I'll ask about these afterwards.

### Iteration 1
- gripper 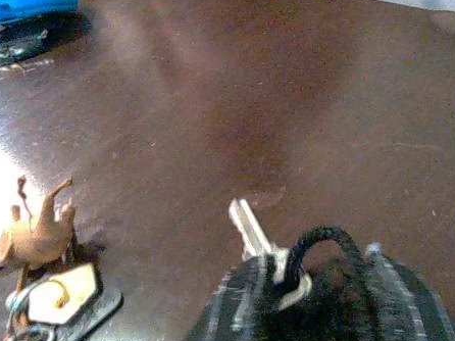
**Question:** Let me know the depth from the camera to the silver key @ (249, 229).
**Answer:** The silver key @ (249, 229) lies at roughly 14.3 centimetres from the camera.

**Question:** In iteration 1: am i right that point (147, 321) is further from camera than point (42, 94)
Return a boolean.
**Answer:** False


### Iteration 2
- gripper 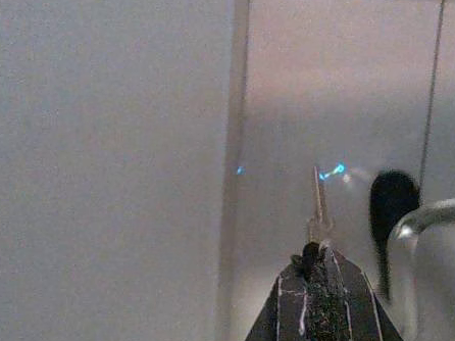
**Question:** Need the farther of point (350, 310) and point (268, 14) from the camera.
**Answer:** Of point (350, 310) and point (268, 14), the one farther from the camera is point (268, 14).

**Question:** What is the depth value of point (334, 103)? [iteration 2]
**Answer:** The depth of point (334, 103) is 61.1 centimetres.


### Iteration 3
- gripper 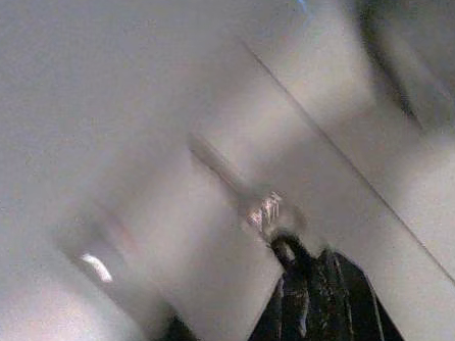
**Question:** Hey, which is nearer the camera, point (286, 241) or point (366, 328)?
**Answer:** Measured from the camera, the closer of point (286, 241) and point (366, 328) is point (366, 328).

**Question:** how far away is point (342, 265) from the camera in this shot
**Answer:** The image puts point (342, 265) at a depth of 9.4 centimetres.

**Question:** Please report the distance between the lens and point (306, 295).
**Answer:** The depth of point (306, 295) is 8.8 centimetres.

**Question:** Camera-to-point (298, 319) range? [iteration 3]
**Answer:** The range from the camera to point (298, 319) is 8.3 centimetres.

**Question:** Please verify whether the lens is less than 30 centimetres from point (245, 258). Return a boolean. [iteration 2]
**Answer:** False

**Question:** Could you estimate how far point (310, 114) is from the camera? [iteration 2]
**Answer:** The camera depth at point (310, 114) is 61.6 centimetres.

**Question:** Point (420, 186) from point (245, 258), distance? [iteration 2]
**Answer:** The segment joining point (420, 186) and point (245, 258) has a length of 28.3 centimetres.

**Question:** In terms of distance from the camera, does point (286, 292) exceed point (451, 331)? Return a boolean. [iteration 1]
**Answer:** True

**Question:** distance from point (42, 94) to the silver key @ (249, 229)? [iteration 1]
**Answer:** The 3D distance between point (42, 94) and the silver key @ (249, 229) comes to 17.2 centimetres.

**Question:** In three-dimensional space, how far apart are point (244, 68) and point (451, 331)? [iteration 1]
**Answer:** The segment joining point (244, 68) and point (451, 331) has a length of 17.7 centimetres.

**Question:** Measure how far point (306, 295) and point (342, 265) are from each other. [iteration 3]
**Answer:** The distance of point (306, 295) from point (342, 265) is about 1.2 centimetres.

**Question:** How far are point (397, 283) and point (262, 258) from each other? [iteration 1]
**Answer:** The distance separating point (397, 283) and point (262, 258) is roughly 3.3 centimetres.

